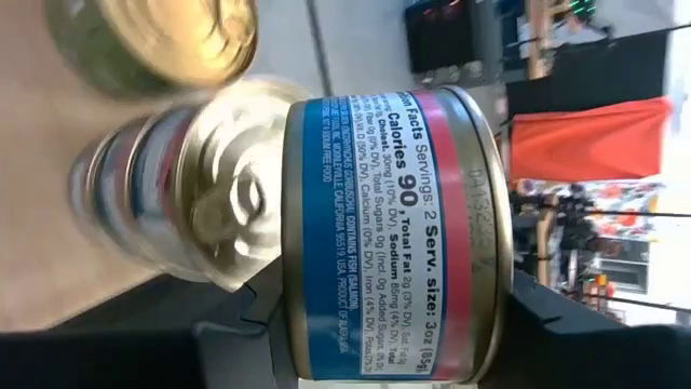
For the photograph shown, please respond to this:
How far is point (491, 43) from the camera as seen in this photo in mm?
2460

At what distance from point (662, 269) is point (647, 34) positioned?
2.52 m

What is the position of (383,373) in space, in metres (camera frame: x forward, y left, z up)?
(0.072, -0.007, -0.037)

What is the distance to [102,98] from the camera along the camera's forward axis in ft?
0.64

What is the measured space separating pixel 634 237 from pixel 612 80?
5.890ft

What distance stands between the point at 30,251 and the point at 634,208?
5105 mm

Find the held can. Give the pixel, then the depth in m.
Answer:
(388, 238), 0.064 m

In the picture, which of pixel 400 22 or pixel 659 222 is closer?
pixel 400 22

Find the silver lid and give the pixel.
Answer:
(216, 195)

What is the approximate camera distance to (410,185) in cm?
6.7

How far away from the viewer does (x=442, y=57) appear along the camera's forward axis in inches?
97.86

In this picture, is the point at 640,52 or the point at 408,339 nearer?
the point at 408,339

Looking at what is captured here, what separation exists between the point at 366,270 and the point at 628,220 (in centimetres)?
501.6

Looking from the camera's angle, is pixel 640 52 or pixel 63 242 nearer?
pixel 63 242

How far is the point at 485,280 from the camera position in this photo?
66 millimetres

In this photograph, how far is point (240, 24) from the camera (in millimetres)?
194

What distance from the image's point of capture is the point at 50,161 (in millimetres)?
177

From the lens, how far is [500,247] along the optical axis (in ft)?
0.22

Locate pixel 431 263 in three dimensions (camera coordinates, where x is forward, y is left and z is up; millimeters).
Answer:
(65, -15, -13)
